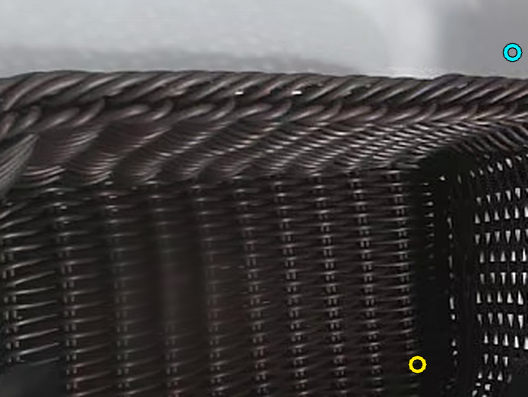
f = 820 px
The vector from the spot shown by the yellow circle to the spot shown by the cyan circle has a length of 17.2 centimetres.
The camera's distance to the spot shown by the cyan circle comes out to 43.0 centimetres.
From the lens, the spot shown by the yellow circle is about 38.3 centimetres away.
